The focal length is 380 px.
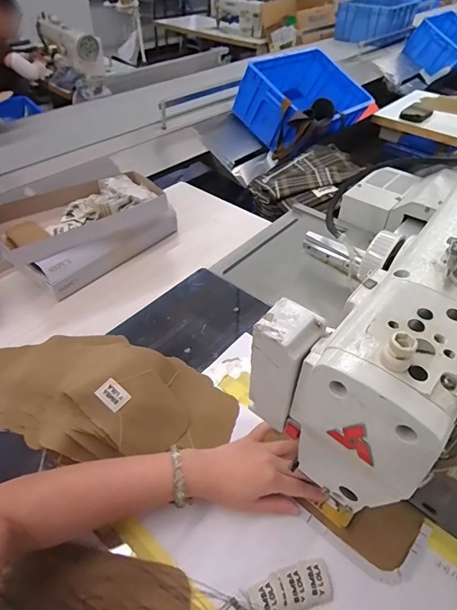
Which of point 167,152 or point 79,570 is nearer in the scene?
point 79,570

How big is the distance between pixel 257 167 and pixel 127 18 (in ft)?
4.57

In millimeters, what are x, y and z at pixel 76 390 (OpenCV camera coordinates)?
(-194, 109, 488)

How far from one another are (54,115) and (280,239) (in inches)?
44.84

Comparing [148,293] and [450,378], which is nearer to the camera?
[450,378]

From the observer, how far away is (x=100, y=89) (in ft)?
5.84

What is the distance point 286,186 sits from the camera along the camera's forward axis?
3.326 feet

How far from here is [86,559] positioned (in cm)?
39.8

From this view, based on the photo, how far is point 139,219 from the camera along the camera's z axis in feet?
2.51

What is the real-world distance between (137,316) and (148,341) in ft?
0.21

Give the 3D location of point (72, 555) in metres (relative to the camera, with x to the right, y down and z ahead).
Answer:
(-0.158, 0.253, 0.393)

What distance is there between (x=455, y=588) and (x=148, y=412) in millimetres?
371

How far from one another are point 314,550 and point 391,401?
10.16 inches

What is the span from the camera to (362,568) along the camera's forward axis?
40.4 centimetres

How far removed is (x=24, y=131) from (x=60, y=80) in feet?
3.49

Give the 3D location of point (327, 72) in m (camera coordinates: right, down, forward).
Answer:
(0.442, -1.040, 1.686)

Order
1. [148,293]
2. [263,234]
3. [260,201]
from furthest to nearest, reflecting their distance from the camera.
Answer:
1. [260,201]
2. [263,234]
3. [148,293]

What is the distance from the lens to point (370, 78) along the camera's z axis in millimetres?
2259

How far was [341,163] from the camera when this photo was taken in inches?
41.86

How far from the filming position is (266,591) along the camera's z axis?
0.38 metres

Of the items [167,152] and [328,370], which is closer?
[328,370]

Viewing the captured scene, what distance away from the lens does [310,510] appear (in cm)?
43.3

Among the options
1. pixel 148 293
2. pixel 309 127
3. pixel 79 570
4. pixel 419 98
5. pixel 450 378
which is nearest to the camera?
pixel 450 378
